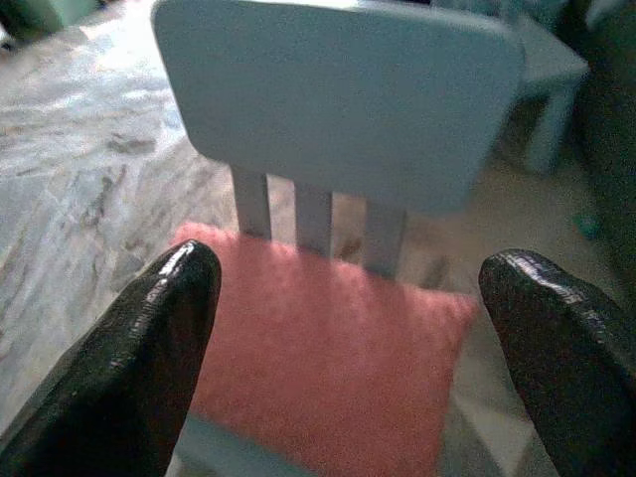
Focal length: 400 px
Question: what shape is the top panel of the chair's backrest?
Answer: it's a wide rectangle with rounded corners.

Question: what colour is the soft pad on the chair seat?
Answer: it's a pinkish red.

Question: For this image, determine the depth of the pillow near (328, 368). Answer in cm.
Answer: 41 cm

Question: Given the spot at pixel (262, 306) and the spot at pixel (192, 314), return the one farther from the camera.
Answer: the spot at pixel (262, 306)

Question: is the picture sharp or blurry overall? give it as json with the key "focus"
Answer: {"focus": "blurry"}

